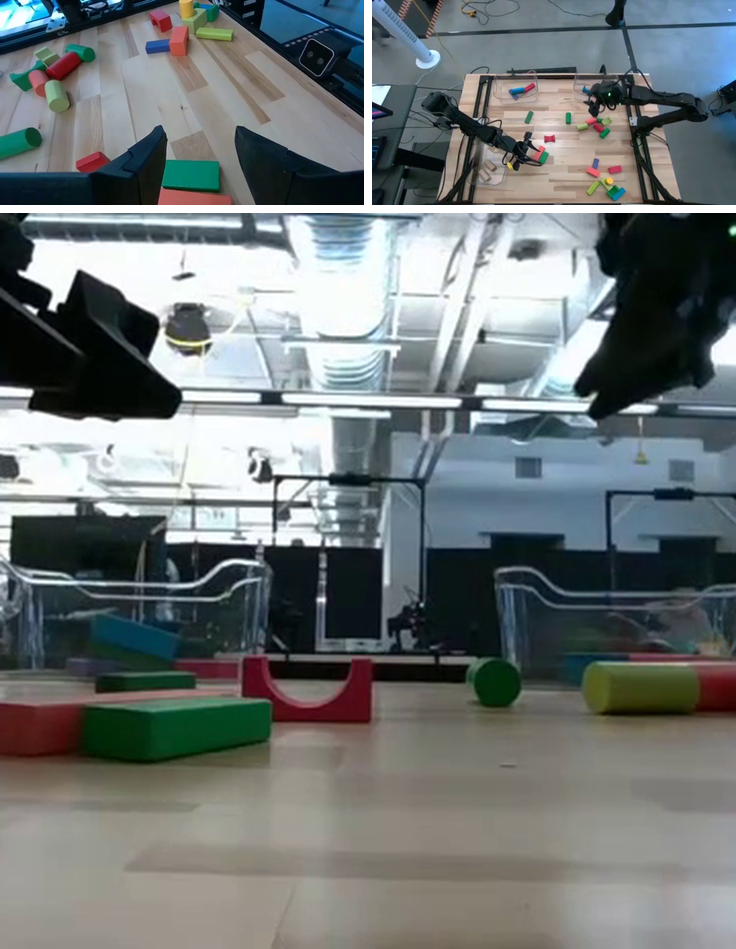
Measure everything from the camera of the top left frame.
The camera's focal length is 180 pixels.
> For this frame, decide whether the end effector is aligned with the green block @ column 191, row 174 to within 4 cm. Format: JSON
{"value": false}
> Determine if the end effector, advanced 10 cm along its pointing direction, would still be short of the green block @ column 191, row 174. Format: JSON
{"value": false}
